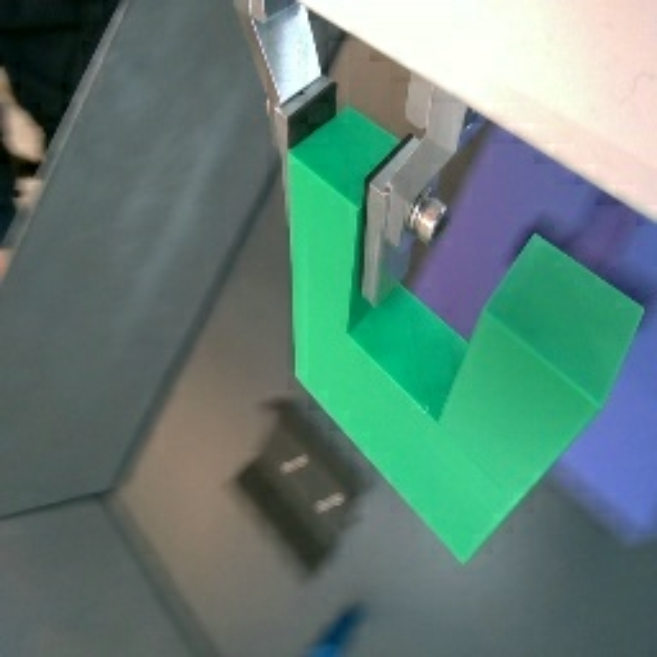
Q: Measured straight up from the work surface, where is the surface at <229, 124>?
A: 0.049 m
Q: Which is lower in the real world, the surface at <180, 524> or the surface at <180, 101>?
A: the surface at <180, 524>
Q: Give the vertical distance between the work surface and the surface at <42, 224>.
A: 0.135 m
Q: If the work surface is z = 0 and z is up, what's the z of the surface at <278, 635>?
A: 0.000 m
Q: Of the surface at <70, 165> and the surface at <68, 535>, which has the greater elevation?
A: the surface at <70, 165>
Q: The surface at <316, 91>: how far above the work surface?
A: 0.318 m
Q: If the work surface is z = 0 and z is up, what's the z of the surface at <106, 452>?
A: 0.024 m
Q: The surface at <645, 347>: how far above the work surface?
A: 0.054 m
